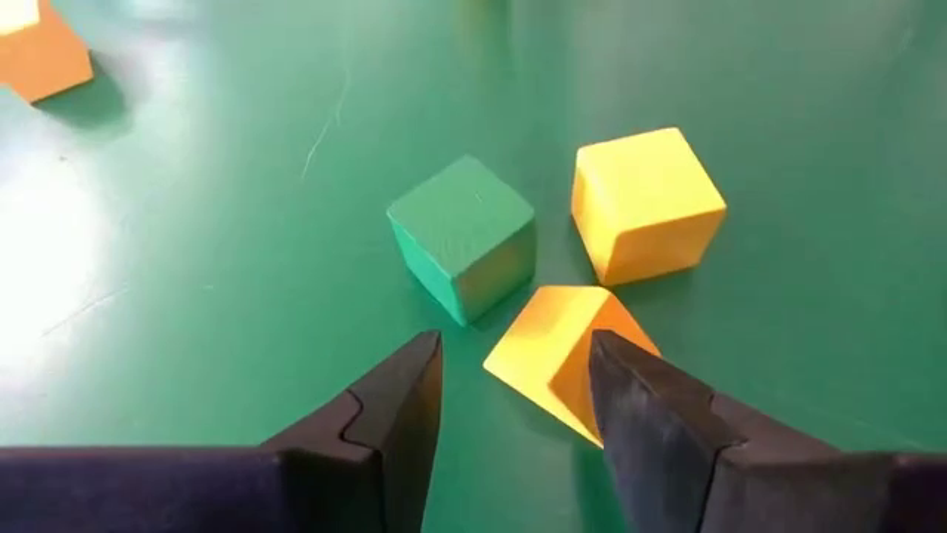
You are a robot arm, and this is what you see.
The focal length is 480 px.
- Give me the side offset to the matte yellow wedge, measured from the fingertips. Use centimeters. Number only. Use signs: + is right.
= 1.0
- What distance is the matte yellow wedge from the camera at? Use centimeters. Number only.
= 11.3
